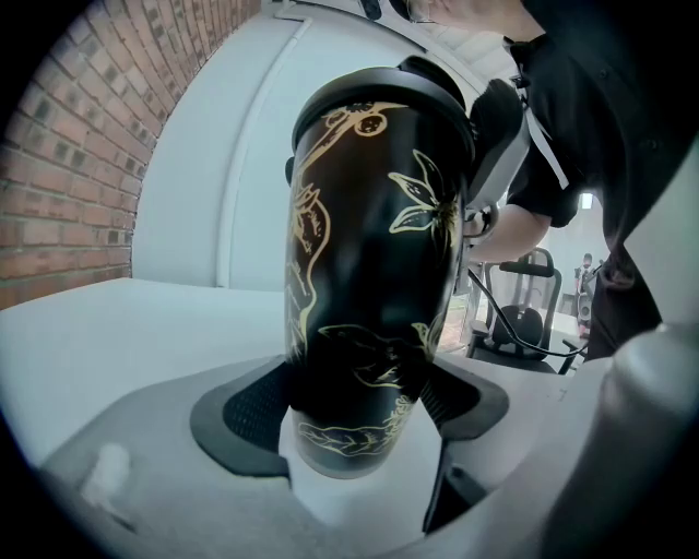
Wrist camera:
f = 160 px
<question>Seen from the camera, which is farther off, point (273, 390) or point (251, 308)?</question>
<answer>Point (251, 308).</answer>
<question>Say the depth of point (275, 401).</question>
<answer>8.0 centimeters.</answer>
<question>Can you measure point (372, 385) to point (234, 251)?</question>
<answer>57.7 centimeters.</answer>
<question>From the camera, how far is point (234, 251)?</question>
<answer>46.9 centimeters.</answer>
<question>Let me know the depth of point (226, 273).</question>
<answer>45.3 centimeters.</answer>
